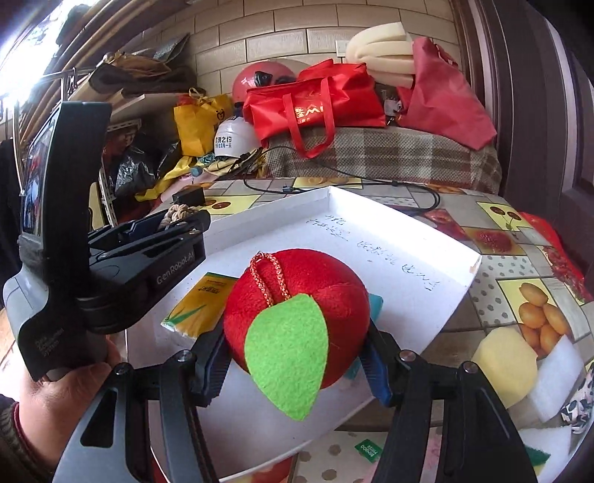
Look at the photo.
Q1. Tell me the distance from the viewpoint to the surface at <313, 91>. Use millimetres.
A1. 517 millimetres.

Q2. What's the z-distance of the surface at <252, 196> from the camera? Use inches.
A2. 18.4 inches.

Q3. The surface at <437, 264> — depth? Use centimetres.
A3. 21.8 centimetres.

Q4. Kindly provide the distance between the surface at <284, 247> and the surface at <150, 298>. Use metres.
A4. 0.205 metres.

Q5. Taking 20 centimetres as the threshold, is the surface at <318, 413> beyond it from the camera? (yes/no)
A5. No.

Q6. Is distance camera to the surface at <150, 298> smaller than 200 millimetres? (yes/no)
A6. Yes.

